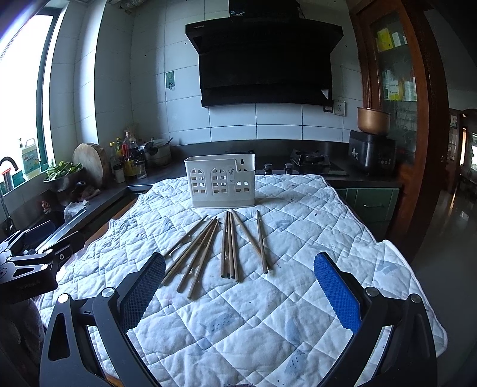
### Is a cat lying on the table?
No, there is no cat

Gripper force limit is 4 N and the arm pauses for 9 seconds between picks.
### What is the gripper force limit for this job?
4 N

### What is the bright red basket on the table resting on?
The basket is white, not red; it rests on a quilted cloth

### Tell me if the caddy at pixel 222,181 would slide into a 25 cm opening without touching the sides.
Yes.

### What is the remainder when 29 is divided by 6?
5

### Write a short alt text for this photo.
Thin wooden sticks lie on a quilted tablecloth in a tiled kitchen, with gripper fingers in the foreground.

